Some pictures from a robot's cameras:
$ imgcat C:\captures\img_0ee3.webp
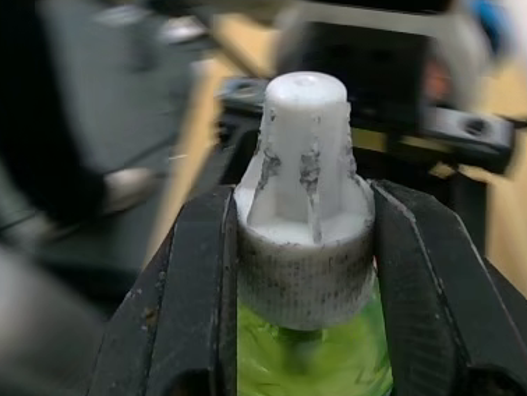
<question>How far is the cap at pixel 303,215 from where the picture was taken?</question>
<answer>About 9.0 centimetres</answer>
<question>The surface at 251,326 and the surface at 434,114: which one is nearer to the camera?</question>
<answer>The surface at 251,326</answer>
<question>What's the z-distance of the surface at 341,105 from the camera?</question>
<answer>About 8.5 centimetres</answer>
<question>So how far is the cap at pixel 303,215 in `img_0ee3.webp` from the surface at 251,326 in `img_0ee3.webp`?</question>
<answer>About 2.7 centimetres</answer>
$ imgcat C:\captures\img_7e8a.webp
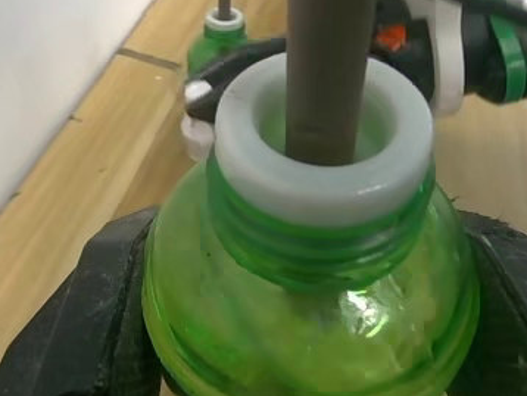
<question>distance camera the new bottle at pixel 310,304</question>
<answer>About 6.3 centimetres</answer>
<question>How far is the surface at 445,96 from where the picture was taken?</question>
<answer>About 24.1 centimetres</answer>
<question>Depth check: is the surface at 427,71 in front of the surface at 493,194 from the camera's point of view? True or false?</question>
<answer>True</answer>
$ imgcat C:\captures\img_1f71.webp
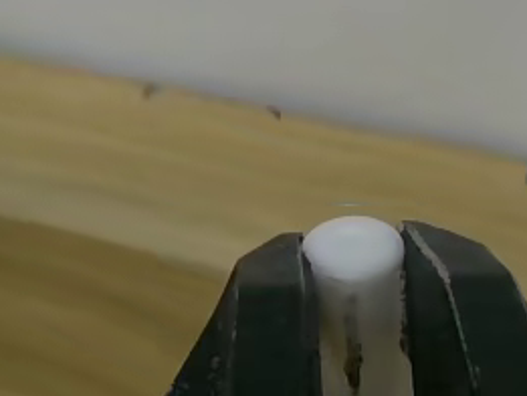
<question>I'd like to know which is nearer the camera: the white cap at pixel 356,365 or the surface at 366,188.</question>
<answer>The white cap at pixel 356,365</answer>
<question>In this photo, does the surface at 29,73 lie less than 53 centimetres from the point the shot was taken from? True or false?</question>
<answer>True</answer>
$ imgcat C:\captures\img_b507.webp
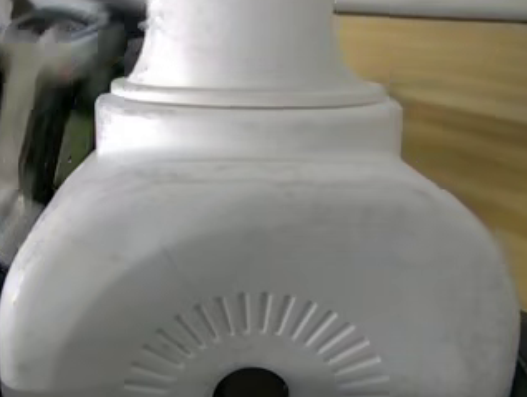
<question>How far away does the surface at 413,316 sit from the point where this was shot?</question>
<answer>About 6.9 centimetres</answer>
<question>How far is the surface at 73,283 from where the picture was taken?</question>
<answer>About 6.4 centimetres</answer>
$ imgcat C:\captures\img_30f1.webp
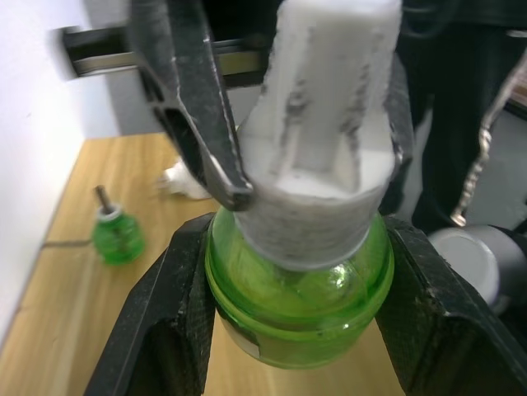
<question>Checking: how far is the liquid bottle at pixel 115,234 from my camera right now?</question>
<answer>About 29.8 centimetres</answer>
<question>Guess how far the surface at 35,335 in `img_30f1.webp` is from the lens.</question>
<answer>About 27.8 centimetres</answer>
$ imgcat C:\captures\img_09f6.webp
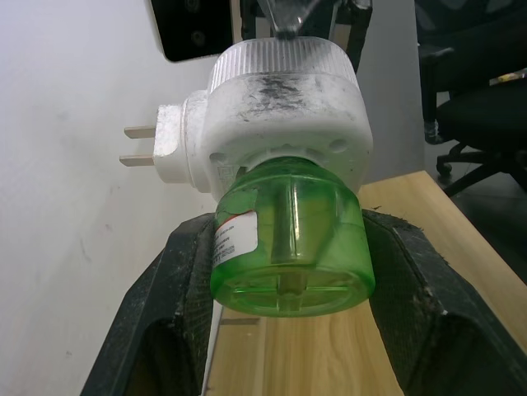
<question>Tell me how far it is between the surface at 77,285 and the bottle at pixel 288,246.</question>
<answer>About 22.0 centimetres</answer>
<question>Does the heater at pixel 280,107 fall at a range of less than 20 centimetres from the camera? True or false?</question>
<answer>True</answer>
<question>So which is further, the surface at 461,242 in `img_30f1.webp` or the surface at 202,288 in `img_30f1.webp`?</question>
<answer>The surface at 461,242 in `img_30f1.webp`</answer>
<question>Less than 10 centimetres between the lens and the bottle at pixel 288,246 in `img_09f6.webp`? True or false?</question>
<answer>True</answer>
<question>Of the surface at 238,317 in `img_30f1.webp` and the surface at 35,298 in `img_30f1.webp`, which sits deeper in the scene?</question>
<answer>The surface at 35,298 in `img_30f1.webp`</answer>
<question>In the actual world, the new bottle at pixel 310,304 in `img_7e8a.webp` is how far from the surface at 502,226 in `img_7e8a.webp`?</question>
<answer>About 3.4 centimetres</answer>
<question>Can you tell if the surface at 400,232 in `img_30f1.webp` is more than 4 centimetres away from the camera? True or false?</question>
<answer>True</answer>
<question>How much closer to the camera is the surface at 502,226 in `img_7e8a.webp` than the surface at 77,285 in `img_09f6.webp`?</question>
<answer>15.3 centimetres</answer>
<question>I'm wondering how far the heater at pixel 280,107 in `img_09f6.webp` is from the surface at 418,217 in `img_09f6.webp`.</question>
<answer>About 38.6 centimetres</answer>
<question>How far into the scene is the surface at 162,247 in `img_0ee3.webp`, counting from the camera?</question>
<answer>About 7.7 centimetres</answer>
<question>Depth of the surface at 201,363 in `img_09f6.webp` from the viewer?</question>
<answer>About 6.9 centimetres</answer>
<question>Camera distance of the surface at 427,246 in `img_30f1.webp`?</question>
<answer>About 7.0 centimetres</answer>
